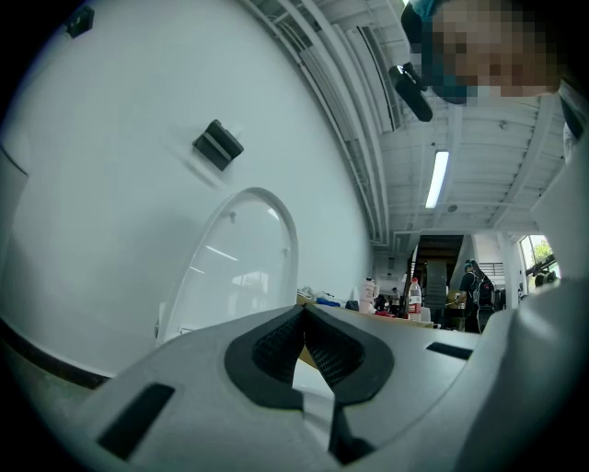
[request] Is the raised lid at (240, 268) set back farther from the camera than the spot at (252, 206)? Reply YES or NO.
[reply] NO.
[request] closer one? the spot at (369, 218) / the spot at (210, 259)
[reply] The spot at (210, 259).
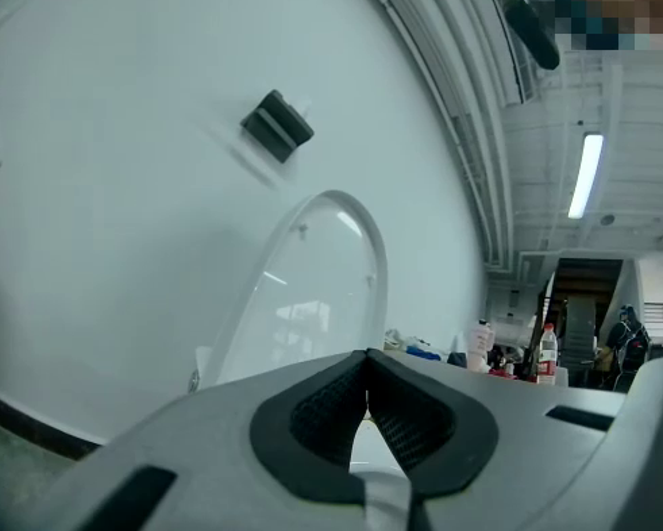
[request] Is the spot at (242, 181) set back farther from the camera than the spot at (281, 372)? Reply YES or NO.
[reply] YES.
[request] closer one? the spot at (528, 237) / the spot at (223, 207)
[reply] The spot at (223, 207).
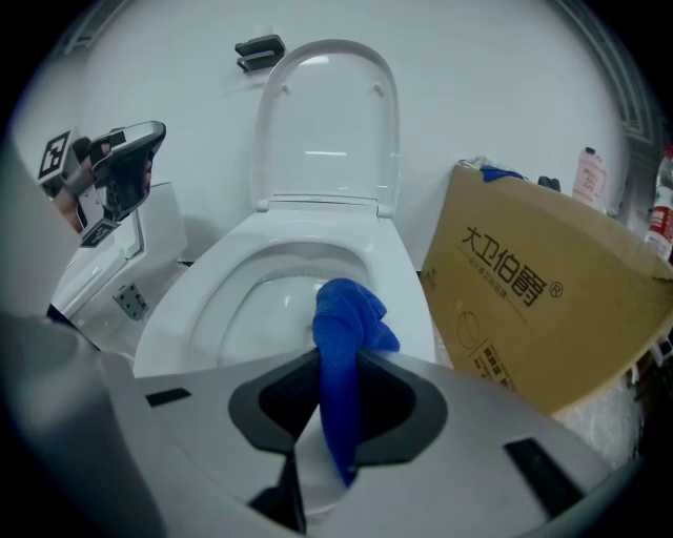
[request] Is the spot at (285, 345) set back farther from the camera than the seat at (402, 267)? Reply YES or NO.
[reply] YES.
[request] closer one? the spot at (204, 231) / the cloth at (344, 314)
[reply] The cloth at (344, 314).
